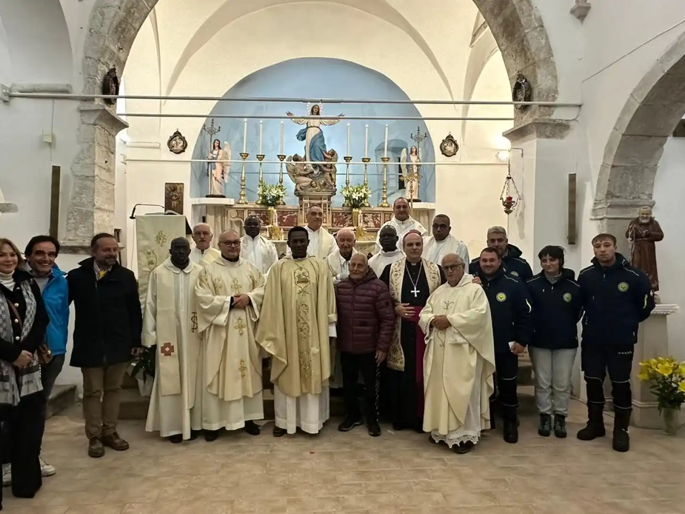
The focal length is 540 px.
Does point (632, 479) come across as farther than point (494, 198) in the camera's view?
No

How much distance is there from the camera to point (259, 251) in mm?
5864

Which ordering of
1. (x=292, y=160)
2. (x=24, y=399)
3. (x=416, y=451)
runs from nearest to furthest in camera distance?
(x=24, y=399), (x=416, y=451), (x=292, y=160)

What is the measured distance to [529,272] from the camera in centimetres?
510

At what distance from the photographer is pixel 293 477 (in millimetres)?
3771

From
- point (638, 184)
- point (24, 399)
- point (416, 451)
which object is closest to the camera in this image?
point (24, 399)

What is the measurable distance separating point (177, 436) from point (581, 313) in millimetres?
3633

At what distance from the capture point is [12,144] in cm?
541

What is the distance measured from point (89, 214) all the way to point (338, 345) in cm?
297

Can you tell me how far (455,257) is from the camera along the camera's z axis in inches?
170

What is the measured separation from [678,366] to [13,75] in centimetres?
703

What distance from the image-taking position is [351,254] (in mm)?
5222

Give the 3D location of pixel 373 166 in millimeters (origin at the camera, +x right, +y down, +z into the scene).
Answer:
(721, -2133, 12698)

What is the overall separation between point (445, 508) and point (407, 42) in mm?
11356

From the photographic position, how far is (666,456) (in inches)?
170

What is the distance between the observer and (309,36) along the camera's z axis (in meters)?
12.7

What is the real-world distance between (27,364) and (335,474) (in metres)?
2.15

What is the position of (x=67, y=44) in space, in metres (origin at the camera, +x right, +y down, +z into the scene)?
(-2.85, -2.21, 5.51)

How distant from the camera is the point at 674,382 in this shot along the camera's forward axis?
15.7 feet

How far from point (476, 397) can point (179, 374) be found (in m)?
2.47

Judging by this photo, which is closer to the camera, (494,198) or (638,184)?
(638,184)

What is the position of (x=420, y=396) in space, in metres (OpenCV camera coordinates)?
(0.67, 1.20, 4.64)
